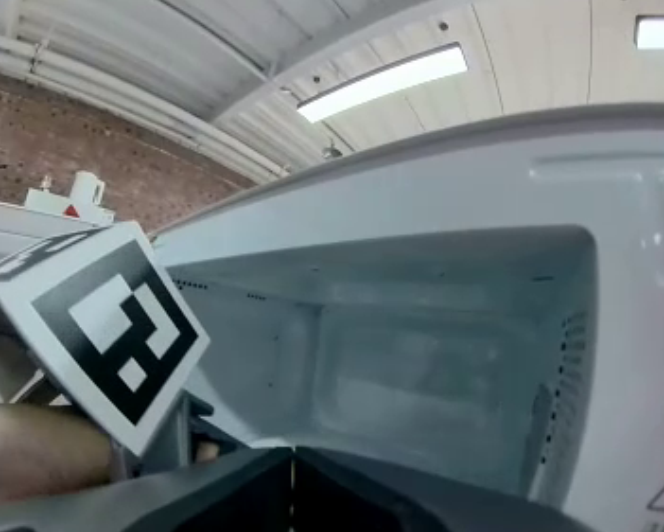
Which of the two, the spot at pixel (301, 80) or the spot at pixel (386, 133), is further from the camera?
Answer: The spot at pixel (386, 133), by depth.
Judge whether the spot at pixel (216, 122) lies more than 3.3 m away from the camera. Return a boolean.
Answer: false
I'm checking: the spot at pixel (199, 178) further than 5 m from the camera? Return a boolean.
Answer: false
